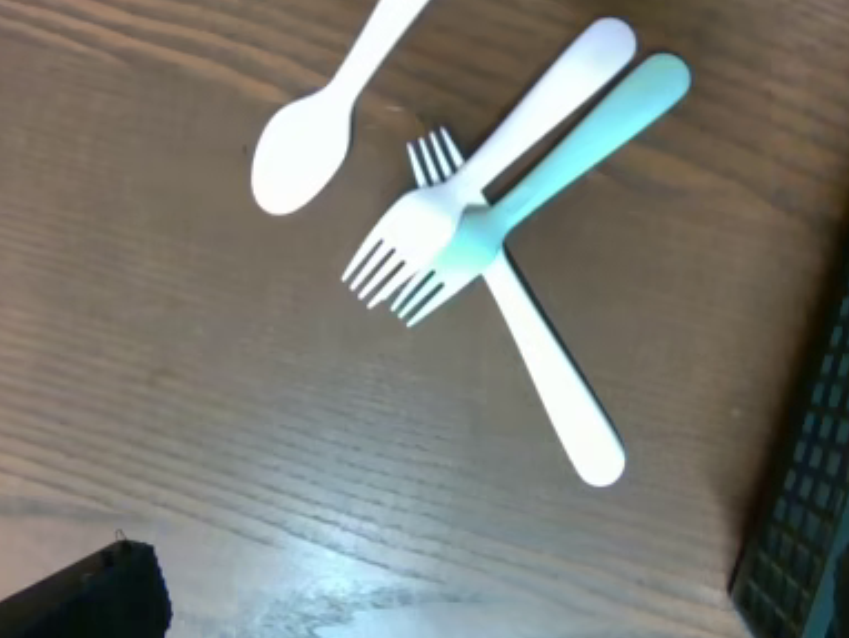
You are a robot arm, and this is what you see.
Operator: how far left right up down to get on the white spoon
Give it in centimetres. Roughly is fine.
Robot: 8 to the left, 1 up
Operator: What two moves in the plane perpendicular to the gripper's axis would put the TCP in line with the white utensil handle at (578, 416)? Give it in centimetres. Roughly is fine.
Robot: 4 to the right, 10 down
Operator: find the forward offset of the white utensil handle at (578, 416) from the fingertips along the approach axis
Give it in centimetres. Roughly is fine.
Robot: 19
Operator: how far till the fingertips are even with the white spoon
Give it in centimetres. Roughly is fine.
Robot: 23
